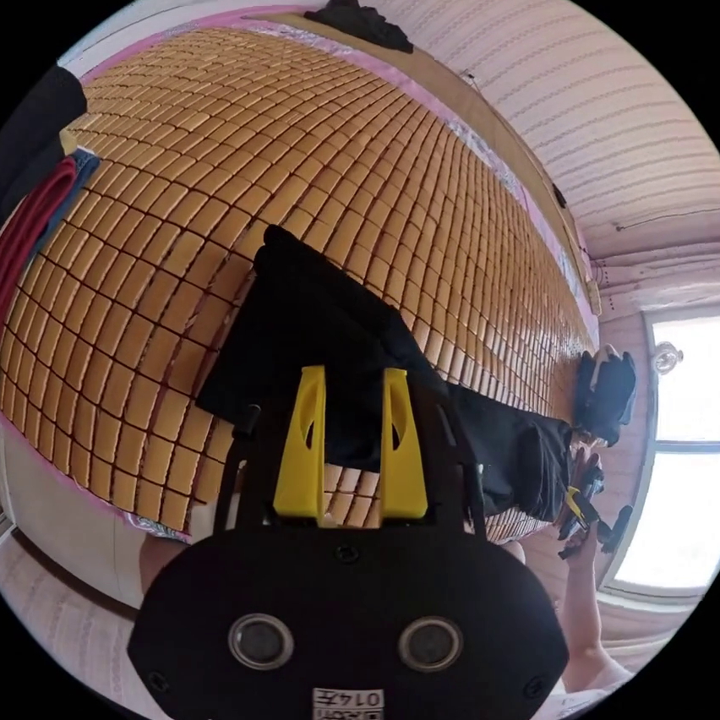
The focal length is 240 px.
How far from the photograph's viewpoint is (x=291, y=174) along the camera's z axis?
23.2cm

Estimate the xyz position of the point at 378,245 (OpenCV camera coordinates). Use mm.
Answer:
(23, -145, 282)

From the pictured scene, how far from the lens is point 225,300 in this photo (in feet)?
0.636

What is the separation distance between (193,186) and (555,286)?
3.245 feet

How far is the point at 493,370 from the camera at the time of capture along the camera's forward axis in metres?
0.389

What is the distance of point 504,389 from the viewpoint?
1.341 ft

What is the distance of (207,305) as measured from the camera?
18.6cm

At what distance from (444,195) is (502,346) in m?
0.309

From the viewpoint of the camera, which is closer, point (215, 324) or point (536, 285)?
point (215, 324)

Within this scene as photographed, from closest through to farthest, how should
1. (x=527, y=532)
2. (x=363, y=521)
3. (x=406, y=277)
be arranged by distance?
(x=363, y=521)
(x=406, y=277)
(x=527, y=532)

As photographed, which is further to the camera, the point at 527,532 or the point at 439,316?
the point at 527,532

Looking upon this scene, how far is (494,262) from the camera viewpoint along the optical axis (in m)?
0.433

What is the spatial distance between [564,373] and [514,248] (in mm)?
462

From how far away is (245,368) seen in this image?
194 millimetres

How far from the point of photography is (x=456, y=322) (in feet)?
1.131

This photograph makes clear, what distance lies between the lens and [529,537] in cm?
56.9

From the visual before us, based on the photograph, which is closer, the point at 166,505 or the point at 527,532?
the point at 166,505

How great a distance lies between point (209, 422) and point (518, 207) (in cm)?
92.7

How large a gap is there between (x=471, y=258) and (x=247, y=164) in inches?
15.07

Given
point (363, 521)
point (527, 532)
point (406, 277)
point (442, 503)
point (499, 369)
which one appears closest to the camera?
point (442, 503)

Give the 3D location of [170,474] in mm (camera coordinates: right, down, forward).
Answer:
(-173, 103, 159)

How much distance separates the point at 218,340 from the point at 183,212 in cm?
14.1

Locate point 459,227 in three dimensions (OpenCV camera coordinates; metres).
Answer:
(0.182, -0.243, 0.377)
